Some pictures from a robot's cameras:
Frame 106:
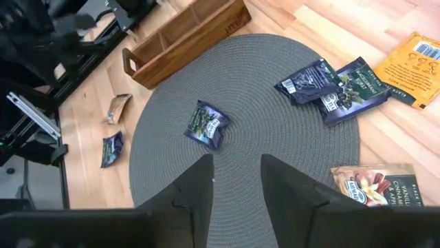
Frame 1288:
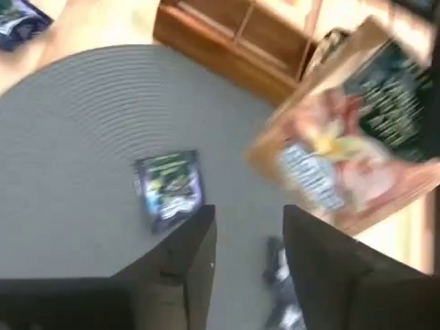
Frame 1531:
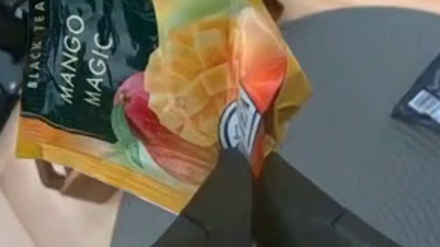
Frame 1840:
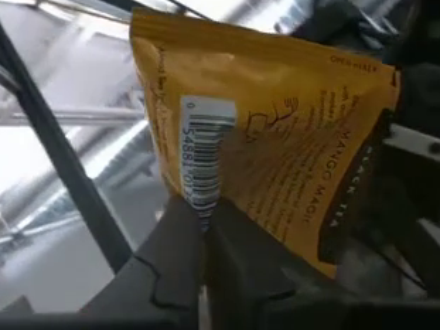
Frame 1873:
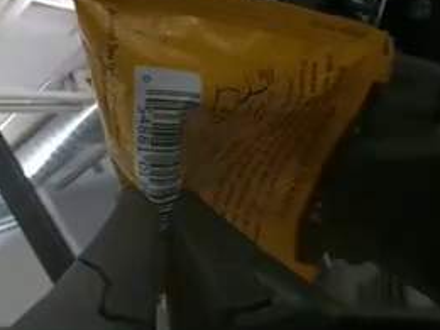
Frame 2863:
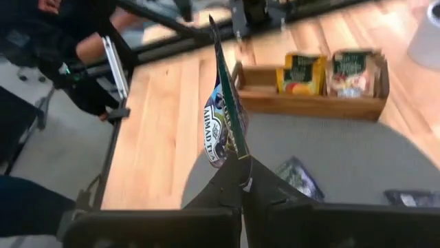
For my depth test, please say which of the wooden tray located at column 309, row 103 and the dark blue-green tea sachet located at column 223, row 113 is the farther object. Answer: the wooden tray
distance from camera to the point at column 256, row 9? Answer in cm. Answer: approx. 52.0 cm
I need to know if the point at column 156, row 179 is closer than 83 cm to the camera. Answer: yes
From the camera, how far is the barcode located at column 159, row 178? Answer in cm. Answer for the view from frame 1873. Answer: approx. 10.3 cm
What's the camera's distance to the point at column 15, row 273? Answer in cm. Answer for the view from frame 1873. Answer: approx. 478.7 cm
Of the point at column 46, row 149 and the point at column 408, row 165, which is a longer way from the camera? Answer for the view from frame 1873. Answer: the point at column 46, row 149
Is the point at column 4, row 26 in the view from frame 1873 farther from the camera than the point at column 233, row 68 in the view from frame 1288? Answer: yes
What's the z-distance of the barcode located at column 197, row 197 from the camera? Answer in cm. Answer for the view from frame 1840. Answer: approx. 10.0 cm
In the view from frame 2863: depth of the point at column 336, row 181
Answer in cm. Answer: approx. 32.5 cm
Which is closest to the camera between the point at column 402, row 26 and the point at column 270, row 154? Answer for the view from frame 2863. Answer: the point at column 270, row 154
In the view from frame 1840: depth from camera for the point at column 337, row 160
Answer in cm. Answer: approx. 12.1 cm
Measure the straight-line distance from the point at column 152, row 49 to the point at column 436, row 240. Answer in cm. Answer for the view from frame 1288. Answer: approx. 44.8 cm
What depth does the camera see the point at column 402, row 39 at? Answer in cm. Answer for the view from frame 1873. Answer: approx. 22.0 cm
